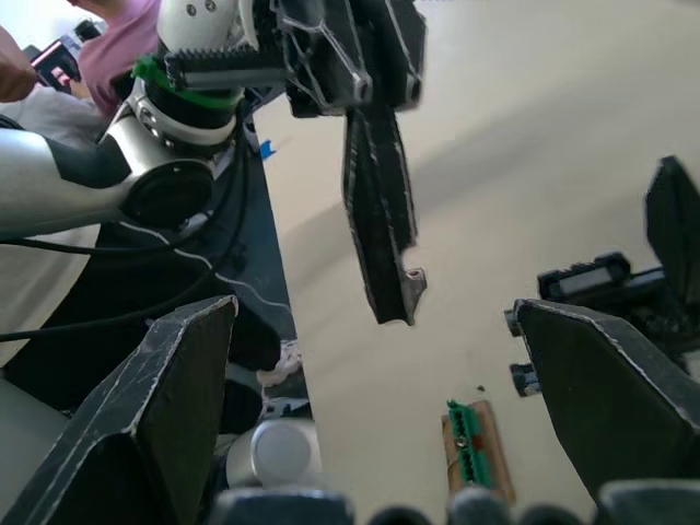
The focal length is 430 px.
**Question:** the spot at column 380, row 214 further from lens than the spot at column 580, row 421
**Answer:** Yes

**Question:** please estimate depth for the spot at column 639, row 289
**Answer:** 158 mm

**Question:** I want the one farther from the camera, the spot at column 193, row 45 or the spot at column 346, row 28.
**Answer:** The spot at column 193, row 45

